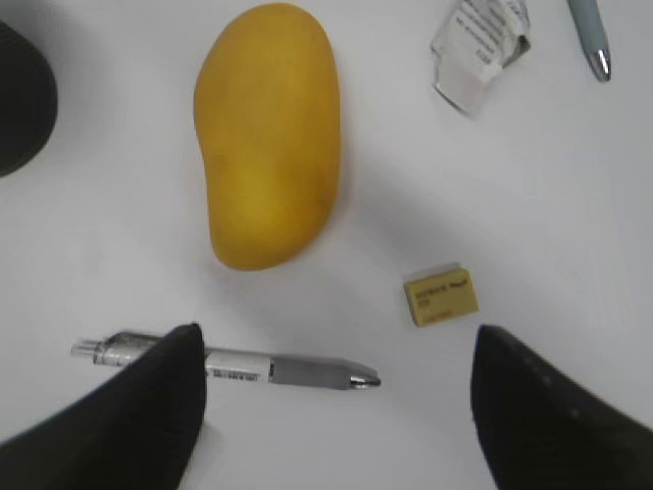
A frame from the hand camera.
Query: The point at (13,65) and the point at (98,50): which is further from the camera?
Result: point at (98,50)
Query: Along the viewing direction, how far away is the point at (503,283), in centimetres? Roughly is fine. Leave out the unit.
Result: 26
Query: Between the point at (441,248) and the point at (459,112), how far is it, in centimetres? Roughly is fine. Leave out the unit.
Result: 7
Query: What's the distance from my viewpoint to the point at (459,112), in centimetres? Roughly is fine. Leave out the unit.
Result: 26
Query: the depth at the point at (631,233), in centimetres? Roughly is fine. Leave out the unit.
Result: 27
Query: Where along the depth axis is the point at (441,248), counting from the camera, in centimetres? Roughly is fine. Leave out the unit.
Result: 26
